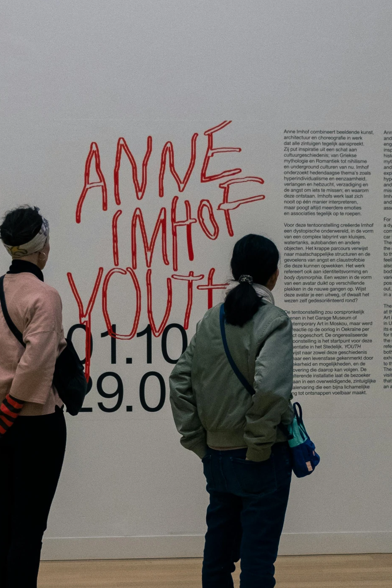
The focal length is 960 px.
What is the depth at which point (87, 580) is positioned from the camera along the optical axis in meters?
4.58

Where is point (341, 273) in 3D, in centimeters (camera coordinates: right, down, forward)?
(78, -11, 508)

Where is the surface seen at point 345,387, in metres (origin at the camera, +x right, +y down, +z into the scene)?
(0.80, 0.50, 5.08)

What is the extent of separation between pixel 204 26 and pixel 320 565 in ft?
9.32

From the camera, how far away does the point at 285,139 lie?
16.6ft

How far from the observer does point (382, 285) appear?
5101 millimetres

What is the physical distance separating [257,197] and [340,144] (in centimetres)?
53

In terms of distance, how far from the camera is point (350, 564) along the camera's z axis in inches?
190

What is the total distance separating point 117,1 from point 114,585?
2.92 m

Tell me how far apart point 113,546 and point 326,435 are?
1.25 m

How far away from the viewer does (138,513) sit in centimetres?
499

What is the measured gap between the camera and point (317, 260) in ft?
16.6

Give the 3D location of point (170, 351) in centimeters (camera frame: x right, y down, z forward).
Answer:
(-13, 30, 502)

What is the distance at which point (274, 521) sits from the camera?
316 cm

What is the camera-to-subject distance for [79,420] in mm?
4997

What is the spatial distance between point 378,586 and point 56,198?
2499 millimetres

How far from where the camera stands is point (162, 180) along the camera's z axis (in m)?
5.03

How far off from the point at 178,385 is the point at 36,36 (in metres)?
2.47
